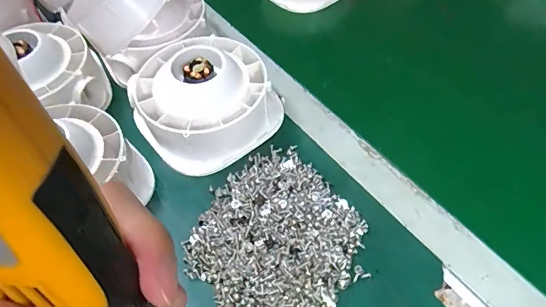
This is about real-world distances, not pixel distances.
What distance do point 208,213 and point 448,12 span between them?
1.729 ft

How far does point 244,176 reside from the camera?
38.2cm

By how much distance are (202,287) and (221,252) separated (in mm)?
31

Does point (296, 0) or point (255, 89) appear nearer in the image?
point (255, 89)

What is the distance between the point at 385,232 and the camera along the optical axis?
13.70 inches

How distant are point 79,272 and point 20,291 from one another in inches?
0.52

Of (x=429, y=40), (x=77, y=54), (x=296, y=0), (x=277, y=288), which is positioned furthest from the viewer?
(x=429, y=40)

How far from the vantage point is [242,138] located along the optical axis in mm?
406

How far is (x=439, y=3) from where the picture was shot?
65.6cm

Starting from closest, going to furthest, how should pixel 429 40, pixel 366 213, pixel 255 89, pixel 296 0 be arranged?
pixel 366 213
pixel 255 89
pixel 296 0
pixel 429 40

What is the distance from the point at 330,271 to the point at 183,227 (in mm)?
132

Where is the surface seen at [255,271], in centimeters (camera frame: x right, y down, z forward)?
(-1.4, 9.3, 32.4)

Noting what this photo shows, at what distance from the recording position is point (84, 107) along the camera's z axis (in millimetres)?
389

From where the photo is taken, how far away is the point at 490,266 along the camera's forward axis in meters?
0.327

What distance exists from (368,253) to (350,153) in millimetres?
101

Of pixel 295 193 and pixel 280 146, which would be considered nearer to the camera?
pixel 295 193

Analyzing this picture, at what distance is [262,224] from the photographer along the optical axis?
34.6cm

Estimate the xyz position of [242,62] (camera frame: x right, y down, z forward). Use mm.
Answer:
(-31, -92, 415)

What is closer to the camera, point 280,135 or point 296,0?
point 280,135

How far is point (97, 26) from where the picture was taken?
0.427 metres

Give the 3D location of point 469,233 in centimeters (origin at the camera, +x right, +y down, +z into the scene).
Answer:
(16.6, 6.8, 34.7)

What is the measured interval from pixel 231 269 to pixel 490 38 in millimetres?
563

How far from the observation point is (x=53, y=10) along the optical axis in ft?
1.814
